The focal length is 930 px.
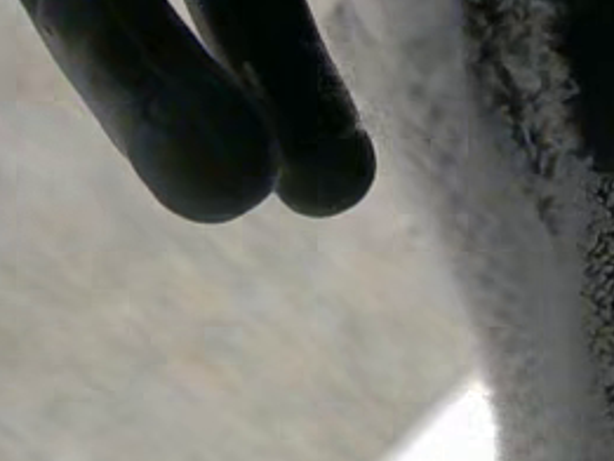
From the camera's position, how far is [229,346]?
714 mm

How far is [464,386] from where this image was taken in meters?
0.729

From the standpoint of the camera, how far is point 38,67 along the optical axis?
0.699 meters

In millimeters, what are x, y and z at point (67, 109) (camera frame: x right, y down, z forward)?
(-169, -87, 702)

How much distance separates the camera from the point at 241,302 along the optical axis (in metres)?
0.714

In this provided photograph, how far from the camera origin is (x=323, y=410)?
72.0 cm

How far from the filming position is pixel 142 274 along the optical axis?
0.707 metres

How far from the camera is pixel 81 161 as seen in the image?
0.703 metres

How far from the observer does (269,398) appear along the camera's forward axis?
71.7 cm

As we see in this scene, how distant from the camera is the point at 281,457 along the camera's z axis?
28.27 inches
